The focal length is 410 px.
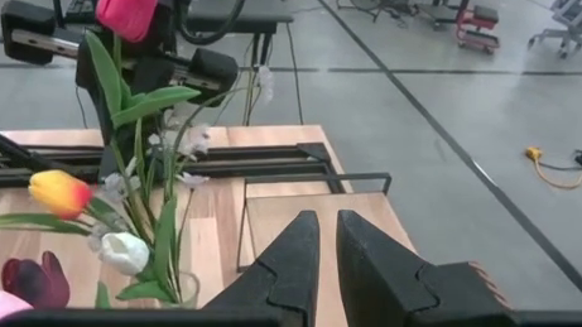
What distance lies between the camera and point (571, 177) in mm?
2477

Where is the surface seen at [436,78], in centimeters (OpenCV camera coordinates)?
(119.2, -69.6, 335.5)

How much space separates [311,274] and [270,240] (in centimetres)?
42.9

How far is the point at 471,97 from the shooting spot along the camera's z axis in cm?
317.5

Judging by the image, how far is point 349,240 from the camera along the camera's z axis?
89 millimetres

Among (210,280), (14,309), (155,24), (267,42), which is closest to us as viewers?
(14,309)

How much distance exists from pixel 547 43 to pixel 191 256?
496.4 centimetres

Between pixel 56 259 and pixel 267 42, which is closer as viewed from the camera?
pixel 56 259

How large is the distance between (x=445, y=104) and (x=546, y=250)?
137.0cm

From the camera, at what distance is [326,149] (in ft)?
2.890

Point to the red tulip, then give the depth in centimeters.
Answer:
(125, 1), 26.8 centimeters

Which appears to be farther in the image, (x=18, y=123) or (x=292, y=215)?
(x=18, y=123)

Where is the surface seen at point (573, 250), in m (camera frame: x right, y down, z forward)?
(1.370, 0.422, 1.988)

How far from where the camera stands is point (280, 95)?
2.852 meters

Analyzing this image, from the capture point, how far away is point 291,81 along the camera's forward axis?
9.980 ft

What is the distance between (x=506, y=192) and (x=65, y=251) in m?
2.272

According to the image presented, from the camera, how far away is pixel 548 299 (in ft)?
5.709

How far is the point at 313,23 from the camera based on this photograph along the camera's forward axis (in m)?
4.093
